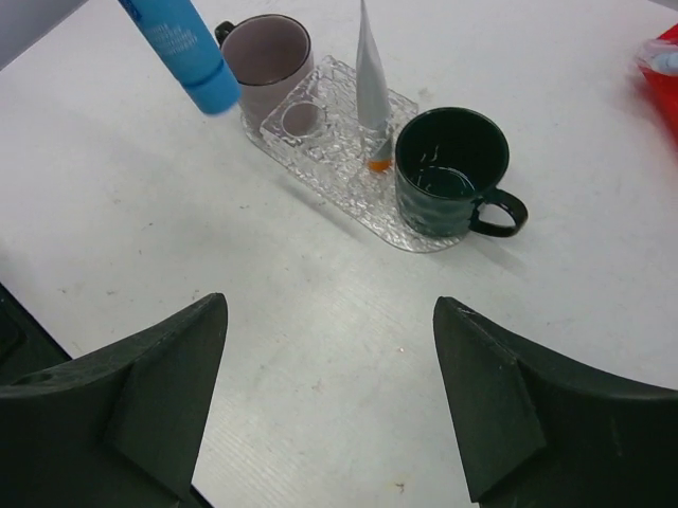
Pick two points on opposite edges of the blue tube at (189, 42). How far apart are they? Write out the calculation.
Actual span ≈ 2.9 cm
Edges: (164, 61), (207, 29)
Apparent span = sqrt((207 - 164)^2 + (61 - 29)^2) = 54 px
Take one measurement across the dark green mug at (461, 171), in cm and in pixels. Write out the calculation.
Actual span ≈ 10.9 cm
Edges: (461, 108), (461, 235)
Apparent span = 235 - 108 = 127 px
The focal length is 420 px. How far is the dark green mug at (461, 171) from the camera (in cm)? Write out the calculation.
Distance = focal length * actual span / apparent span = 420 * 10.9 / 127 = 36.0 cm
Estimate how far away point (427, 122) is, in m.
0.351
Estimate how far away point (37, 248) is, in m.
0.438
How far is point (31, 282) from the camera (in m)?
0.424
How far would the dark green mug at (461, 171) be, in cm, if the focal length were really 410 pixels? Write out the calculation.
Distance = focal length * actual span / apparent span = 410 * 10.9 / 127 = 35.2 cm
